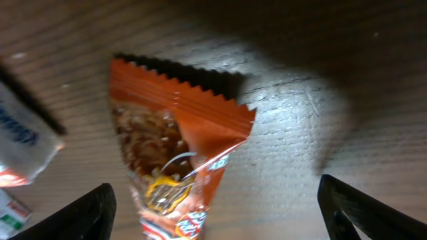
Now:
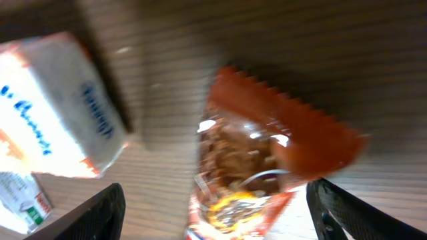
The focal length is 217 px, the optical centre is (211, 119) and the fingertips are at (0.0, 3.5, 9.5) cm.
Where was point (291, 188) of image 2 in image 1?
[204, 167]
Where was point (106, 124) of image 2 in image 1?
[27, 131]
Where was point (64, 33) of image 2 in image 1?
out of view
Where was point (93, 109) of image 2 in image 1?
[4, 120]
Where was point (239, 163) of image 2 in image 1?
[156, 150]
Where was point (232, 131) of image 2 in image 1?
[141, 121]
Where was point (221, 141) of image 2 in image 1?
[135, 132]
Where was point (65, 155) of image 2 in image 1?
out of view
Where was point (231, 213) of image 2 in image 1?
[161, 197]
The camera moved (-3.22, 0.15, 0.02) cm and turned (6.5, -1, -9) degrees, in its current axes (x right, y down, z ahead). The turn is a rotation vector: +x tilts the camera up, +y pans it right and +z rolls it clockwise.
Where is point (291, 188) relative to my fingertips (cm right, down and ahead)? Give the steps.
Match in image 1: (204, 167)
Lens distortion: small
With the camera's turn undone = (204, 167) rotated by (-6.5, 1, 9) degrees = (198, 192)
Parallax in x = 198 − 291 = -93 px
Pixels from centre = 198 − 211 = -13 px
Depth = (focal length × move right − pixels from centre × move ahead) / parallax = (217 × (-3.22) − (-13) × 0.02) / (-93) = (-698.74 − (-0.26)) / (-93) = -698.48 / (-93) = 7.5 cm
Right of the camera = (x − centre x) × depth / focal length = (291 − 211) × 7.5 / 217 = 2.8 cm
Down from the camera = (y − centre y) × depth / focal length = (188 − 119) × 7.5 / 217 = 2.4 cm
Offset = (right, down, depth) − fingertips = (2.8, 2.4, 7.5) − (0.0, 3.5, 9.5) = (2.8, -1.1, -2.0) cm
Is that point where the fingertips would close? maybe
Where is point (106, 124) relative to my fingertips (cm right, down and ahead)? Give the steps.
Match in image 1: (27, 131)
Lens distortion: small
With the camera's turn undone = (27, 131) rotated by (-6.5, 1, 9) degrees = (31, 127)
Parallax in x = 31 − 106 = -75 px
Pixels from centre = 31 − 211 = -180 px
Depth = (focal length × move right − pixels from centre × move ahead) / parallax = (217 × (-3.22) − (-180) × 0.02) / (-75) = (-698.74 − (-3.6)) / (-75) = -695.14 / (-75) = 9.3 cm
Right of the camera = (x − centre x) × depth / focal length = (106 − 211) × 9.3 / 217 = -4.5 cm
Down from the camera = (y − centre y) × depth / focal length = (124 − 119) × 9.3 / 217 = 0.2 cm
Offset = (right, down, depth) − fingertips = (-4.5, 0.2, 9.3) − (0.0, 3.5, 9.5) = (-4.5, -3.3, -0.2) cm
Is that point where the fingertips would close? no
